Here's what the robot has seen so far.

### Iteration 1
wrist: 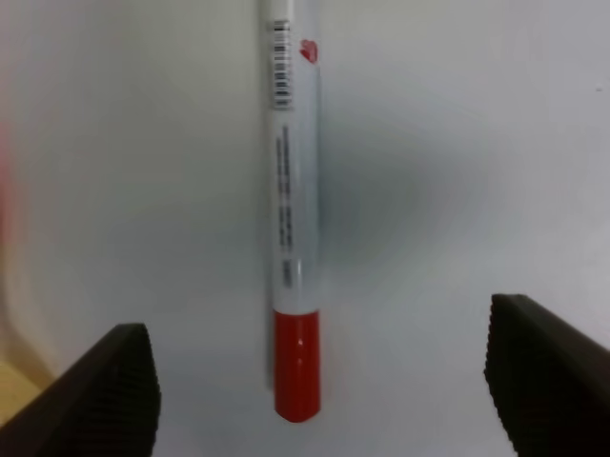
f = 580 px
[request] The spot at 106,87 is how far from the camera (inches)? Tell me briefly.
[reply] Close to 7.7 in.

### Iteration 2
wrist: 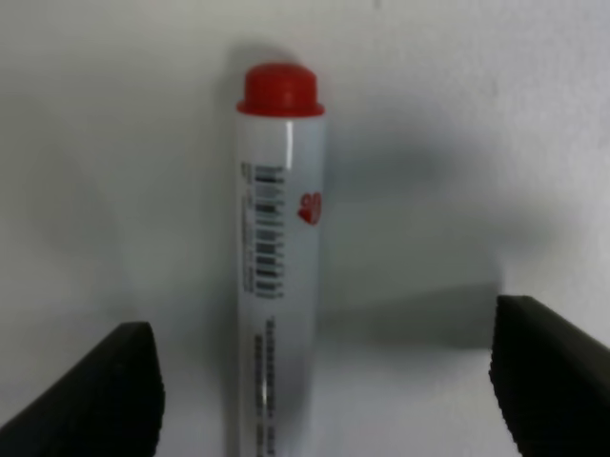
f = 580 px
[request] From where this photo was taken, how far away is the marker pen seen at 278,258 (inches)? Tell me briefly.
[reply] I'd estimate 4.0 in.
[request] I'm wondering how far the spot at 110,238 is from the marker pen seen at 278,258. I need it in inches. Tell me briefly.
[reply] Around 1.6 in, point to point.
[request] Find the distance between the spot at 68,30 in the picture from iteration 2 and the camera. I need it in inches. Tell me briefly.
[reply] Its depth is about 4.3 in.
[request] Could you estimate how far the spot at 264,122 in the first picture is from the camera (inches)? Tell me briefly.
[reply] Looks like 7.4 in.

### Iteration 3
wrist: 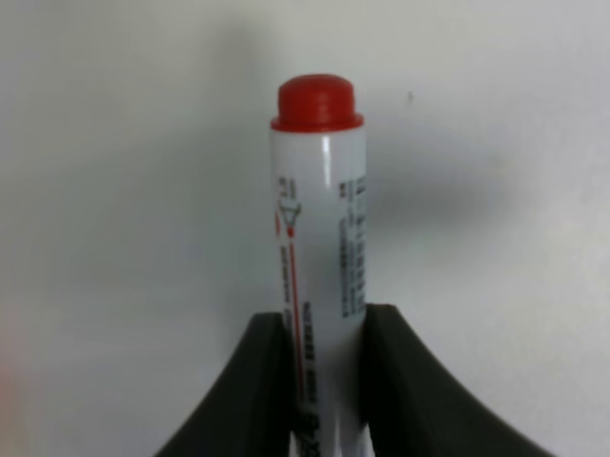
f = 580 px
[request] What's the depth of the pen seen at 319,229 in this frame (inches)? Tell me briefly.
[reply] Estimated at 3.7 in.
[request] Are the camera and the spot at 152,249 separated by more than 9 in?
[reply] No.

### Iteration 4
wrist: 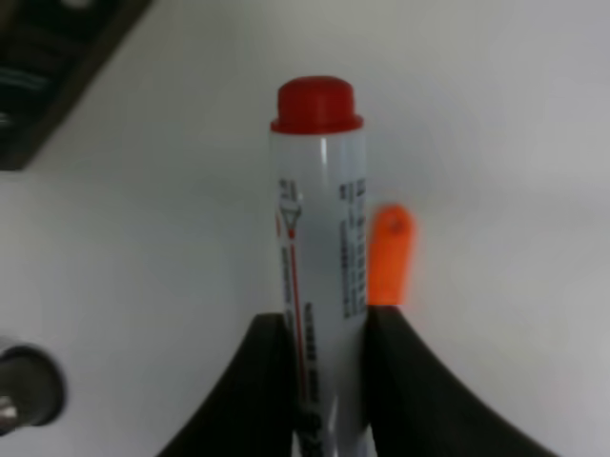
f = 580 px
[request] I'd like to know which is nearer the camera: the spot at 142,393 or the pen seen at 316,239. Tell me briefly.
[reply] That's the pen seen at 316,239.
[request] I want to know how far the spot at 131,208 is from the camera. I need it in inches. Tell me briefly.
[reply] The depth is 8.6 in.
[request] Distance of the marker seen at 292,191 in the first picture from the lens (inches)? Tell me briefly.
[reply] Its depth is about 6.9 in.
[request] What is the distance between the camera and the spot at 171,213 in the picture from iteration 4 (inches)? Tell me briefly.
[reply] I'd say 8.5 in.
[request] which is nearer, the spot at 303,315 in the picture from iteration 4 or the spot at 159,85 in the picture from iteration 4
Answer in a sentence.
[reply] The spot at 303,315 in the picture from iteration 4 is the nearer one.
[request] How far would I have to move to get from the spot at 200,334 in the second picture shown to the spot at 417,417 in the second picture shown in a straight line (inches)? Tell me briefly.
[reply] My estimate is 2.1 in.
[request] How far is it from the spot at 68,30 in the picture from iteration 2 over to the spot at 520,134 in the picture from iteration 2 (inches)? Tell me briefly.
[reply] I get 3.4 in.
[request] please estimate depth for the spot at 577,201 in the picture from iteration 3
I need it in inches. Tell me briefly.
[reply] It's 5.6 in away.
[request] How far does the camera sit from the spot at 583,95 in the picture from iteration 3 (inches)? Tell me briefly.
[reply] 5.4 in from the camera.
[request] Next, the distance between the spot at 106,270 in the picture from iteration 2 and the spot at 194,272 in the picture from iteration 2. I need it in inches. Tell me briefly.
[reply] approx 0.7 in
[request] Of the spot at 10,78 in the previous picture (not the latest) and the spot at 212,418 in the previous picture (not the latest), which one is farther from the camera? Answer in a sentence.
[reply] The spot at 10,78 in the previous picture (not the latest) is the more distant one.
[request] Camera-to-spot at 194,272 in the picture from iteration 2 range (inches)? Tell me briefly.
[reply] I'd estimate 4.8 in.
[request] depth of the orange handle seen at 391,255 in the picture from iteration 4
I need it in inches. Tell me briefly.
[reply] Approximately 7.7 in.
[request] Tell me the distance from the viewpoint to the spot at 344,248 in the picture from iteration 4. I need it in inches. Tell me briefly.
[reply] 3.8 in, roughly.
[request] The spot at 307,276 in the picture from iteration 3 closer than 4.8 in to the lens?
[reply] Yes.
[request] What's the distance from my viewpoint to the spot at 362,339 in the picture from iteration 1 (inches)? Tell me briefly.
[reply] About 7.7 in.
